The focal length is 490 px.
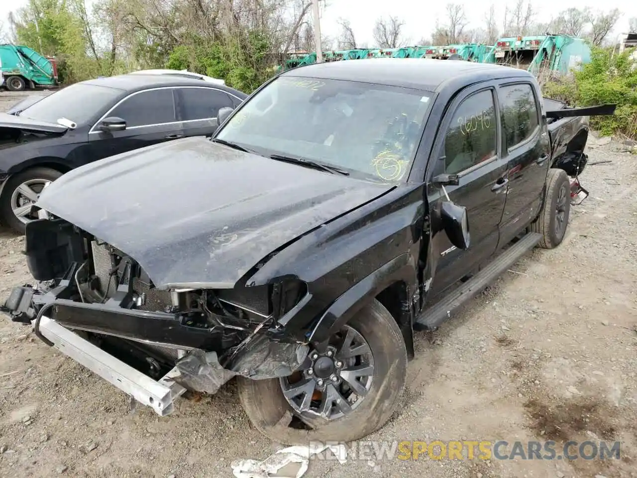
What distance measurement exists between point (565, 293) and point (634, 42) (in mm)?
17849

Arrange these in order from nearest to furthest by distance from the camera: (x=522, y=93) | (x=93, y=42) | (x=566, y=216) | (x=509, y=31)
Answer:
(x=522, y=93), (x=566, y=216), (x=93, y=42), (x=509, y=31)

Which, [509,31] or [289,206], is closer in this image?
[289,206]

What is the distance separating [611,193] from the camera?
7797 mm

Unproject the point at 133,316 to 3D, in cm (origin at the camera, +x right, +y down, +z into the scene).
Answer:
(-80, 33, 214)

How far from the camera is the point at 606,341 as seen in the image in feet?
12.8

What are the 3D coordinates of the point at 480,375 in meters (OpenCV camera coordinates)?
(1.13, 0.95, 3.44)

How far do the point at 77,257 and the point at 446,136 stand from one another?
7.79 feet

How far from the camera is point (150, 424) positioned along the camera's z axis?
2.85 meters

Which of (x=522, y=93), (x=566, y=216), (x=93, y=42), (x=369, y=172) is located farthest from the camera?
(x=93, y=42)

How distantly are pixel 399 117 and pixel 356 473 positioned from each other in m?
2.11

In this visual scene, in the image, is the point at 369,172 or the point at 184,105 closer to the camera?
the point at 369,172

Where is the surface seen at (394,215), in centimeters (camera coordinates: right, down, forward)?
(42, -13, 273)

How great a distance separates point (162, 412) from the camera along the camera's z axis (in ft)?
6.91

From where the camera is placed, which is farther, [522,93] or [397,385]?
[522,93]

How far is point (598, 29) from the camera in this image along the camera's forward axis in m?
38.1

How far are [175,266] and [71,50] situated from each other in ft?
110

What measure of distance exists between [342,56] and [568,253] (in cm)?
1551

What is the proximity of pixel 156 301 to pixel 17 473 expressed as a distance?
1.12m

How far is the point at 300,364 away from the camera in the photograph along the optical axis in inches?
92.2

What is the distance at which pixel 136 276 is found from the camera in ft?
8.09

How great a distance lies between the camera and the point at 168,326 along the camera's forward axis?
2.13 metres

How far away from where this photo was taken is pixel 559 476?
8.66 feet
